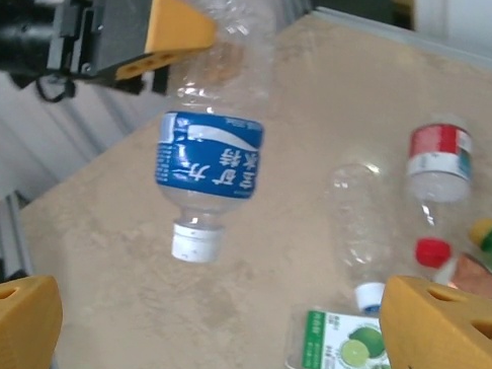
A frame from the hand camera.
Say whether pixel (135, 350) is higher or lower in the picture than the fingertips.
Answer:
lower
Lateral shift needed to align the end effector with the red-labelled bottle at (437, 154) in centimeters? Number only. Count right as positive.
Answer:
23.2
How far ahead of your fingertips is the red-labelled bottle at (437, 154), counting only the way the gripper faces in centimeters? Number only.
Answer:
31.1
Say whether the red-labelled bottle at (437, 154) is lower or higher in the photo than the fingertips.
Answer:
higher
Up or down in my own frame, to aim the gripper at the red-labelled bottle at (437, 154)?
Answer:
down
